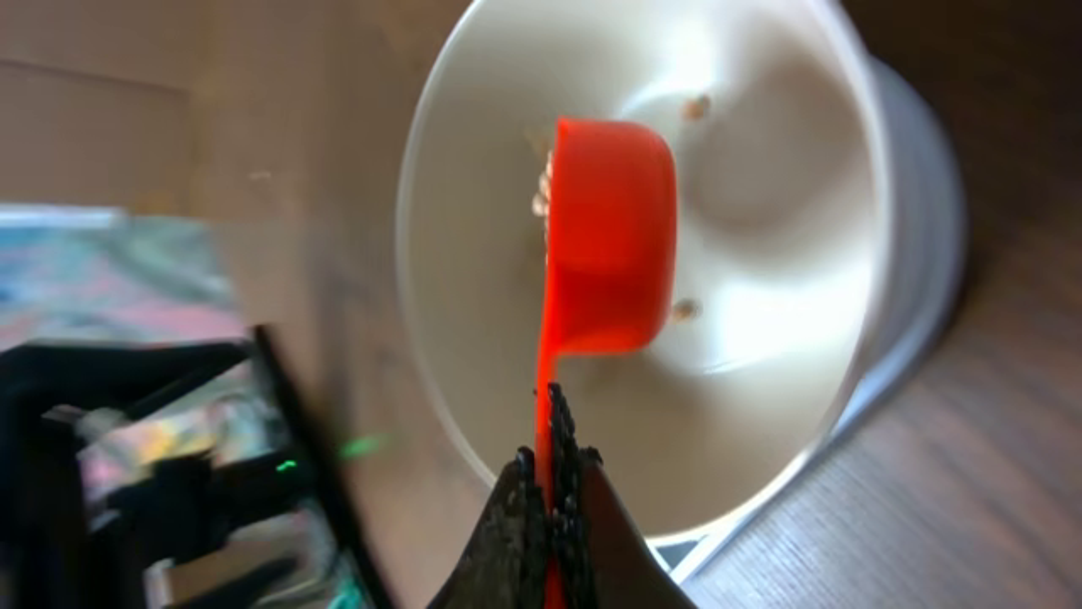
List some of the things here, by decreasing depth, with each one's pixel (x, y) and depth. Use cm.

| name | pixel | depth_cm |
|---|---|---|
| cereal piece | [685, 310] | 19.9 |
| cereal piece | [695, 109] | 19.1 |
| white bowl | [868, 107] | 9.5 |

